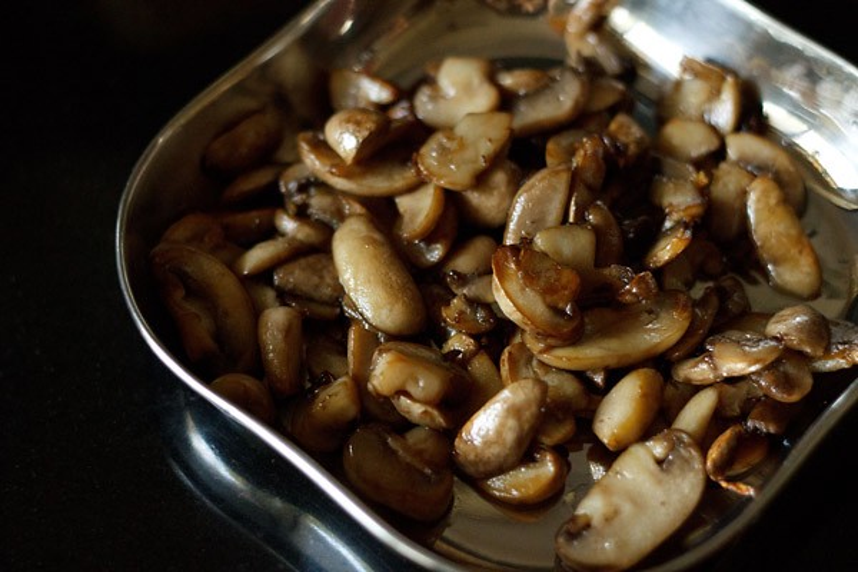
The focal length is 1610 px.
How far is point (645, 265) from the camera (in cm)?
37.9
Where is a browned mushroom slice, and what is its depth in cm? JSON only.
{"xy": [622, 333], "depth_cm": 36.1}
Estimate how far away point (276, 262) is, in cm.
38.5
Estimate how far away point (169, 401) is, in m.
0.39
